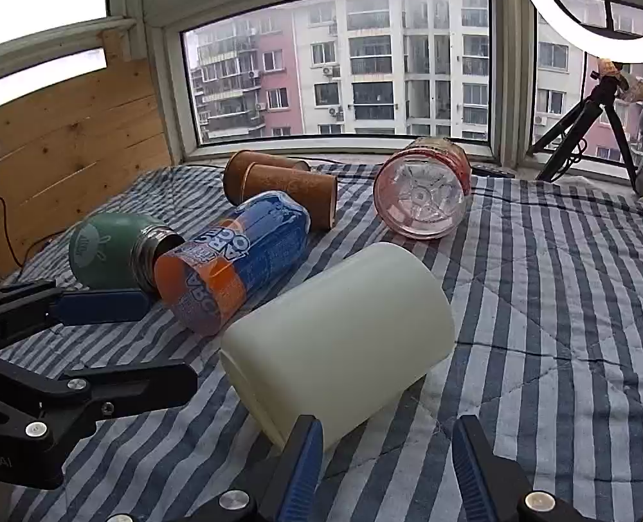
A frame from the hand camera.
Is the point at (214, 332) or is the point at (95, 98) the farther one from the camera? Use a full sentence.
In this photo, of the point at (214, 332) and the point at (95, 98), the more distant one is the point at (95, 98).
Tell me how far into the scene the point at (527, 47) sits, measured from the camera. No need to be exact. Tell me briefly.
The point at (527, 47) is at a depth of 48 cm.
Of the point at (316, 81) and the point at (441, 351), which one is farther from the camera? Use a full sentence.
Of the point at (441, 351) and the point at (316, 81), the one sitting further away is the point at (316, 81).
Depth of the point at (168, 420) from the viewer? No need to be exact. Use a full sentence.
From the look of it, the point at (168, 420) is 21 cm from the camera.
